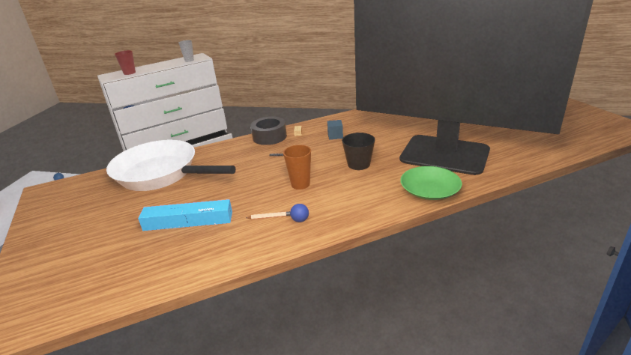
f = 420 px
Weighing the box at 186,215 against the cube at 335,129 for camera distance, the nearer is the box.
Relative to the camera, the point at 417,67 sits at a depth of 108.0cm.
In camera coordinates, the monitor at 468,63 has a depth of 101.9cm.
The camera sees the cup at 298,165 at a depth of 102.9cm.
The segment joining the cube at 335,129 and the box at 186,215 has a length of 53.9cm.
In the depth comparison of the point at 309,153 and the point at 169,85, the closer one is the point at 309,153.
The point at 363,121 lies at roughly 140.1cm from the camera.
